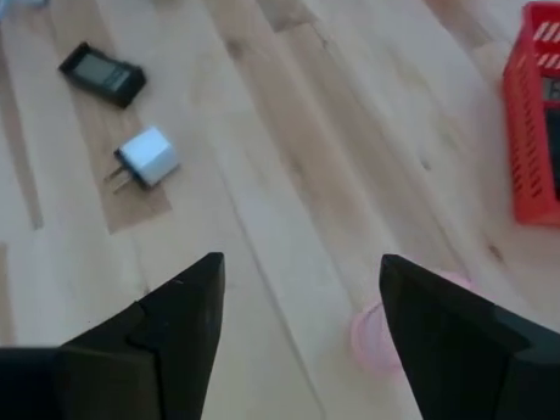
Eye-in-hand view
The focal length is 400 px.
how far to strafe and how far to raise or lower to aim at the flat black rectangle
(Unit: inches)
The horizontal and vertical correction to target the flat black rectangle is 5.6 inches to the left and 1.6 inches up.
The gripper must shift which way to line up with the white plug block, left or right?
For alignment with the white plug block, the direction of travel is left.
